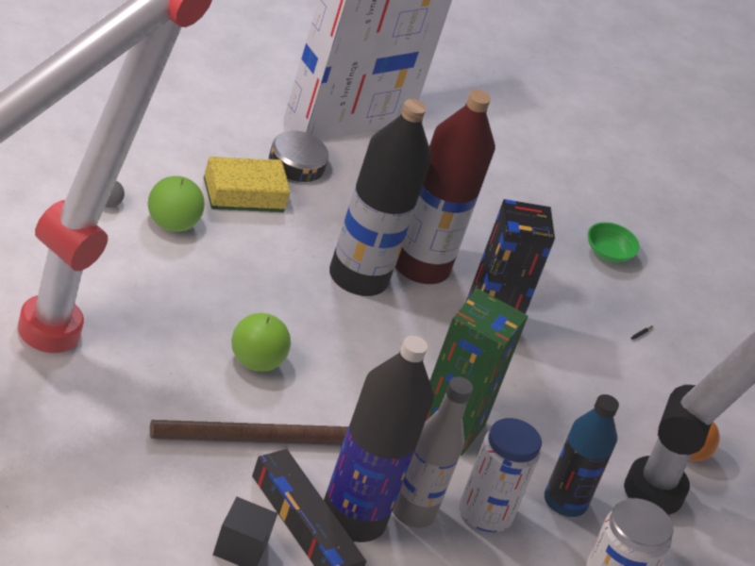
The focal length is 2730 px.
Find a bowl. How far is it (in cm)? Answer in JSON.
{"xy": [612, 241], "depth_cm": 404.7}
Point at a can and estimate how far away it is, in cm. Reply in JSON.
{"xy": [300, 156], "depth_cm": 396.3}
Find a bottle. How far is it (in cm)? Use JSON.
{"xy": [448, 192], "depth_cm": 376.5}
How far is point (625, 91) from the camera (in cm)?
435.0
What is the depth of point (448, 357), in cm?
355.3
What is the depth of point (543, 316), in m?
3.89
